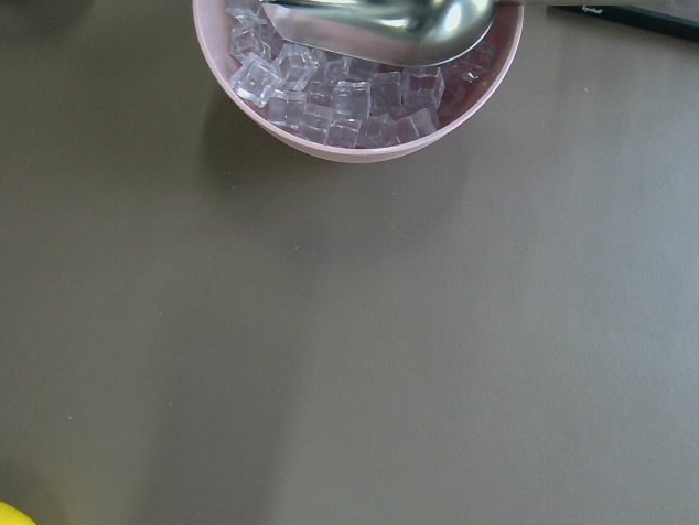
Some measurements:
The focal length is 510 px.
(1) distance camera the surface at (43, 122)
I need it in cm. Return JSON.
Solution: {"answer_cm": 38.9}
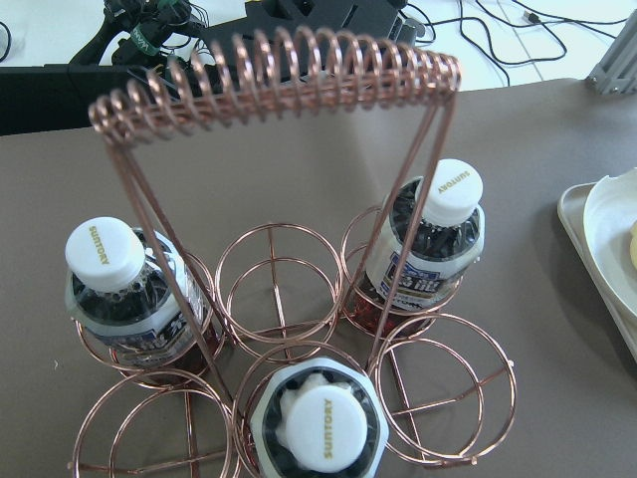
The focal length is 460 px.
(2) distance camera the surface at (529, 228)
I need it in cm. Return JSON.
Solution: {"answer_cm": 47.5}
